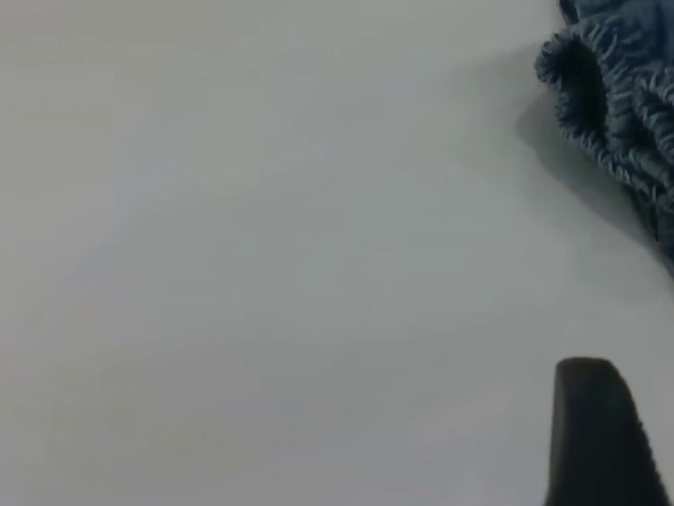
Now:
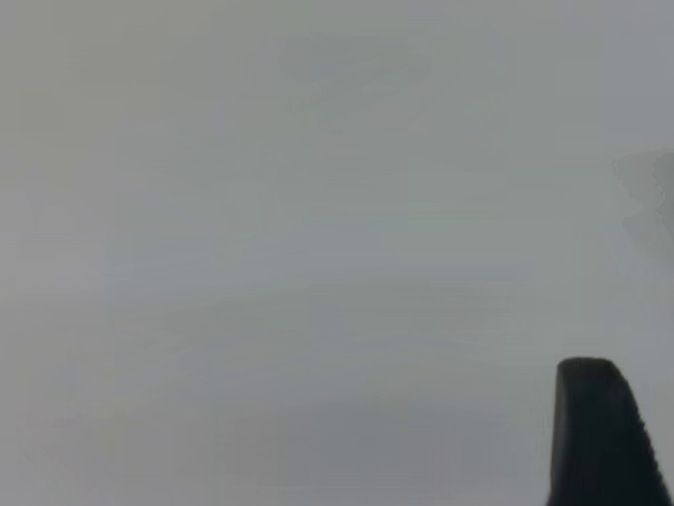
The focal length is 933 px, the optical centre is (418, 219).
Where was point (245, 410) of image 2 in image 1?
[87, 426]
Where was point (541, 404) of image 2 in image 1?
[396, 350]
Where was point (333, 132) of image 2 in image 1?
[126, 103]
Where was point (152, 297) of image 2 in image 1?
out of view
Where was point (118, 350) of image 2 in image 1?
out of view
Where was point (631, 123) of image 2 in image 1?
[438, 39]
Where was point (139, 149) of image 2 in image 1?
out of view
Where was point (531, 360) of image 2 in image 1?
[378, 307]
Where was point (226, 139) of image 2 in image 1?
[7, 133]
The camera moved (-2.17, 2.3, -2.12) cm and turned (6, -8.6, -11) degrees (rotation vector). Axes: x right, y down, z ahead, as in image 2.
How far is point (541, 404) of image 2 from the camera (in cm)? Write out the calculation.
Same point in image 1: (396, 350)
Lens distortion: small
Without the rotation = (396, 350) rotated by (-6, 8.6, 11) degrees = (502, 459)
Parallax in y = 459 - 404 = 55 px
Pixels from centre = 459 - 219 = 240 px
Depth = (focal length × move down - pixels from centre × move ahead) / parallax = (933 × 2.3 - 240 × (-2.12)) / 55 = (2145.9 - (-508.8)) / 55 = 2654.7 / 55 = 48.3 cm
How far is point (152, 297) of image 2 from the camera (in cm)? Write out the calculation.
Same point in image 1: out of view, so can't triangulate
Depth ≈ 50.9 cm
